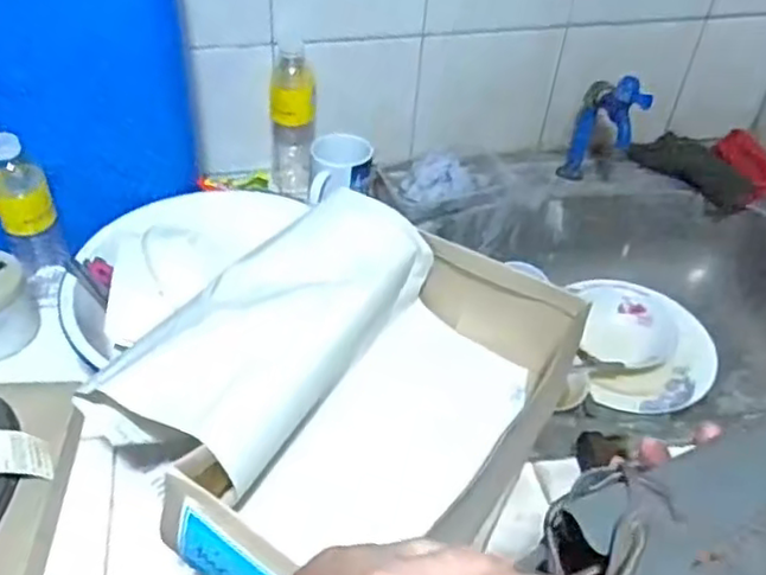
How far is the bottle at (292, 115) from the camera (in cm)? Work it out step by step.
Opposite edges: (293, 34), (292, 197)
Real size: about 22.5 cm
Apparent size = sqrt((293 - 292)^2 + (197 - 34)^2) = 163 px
Focal length: about 750 px
Depth = focal length * real size / apparent size = 750 * 22.5 / 163 = 103.5 cm
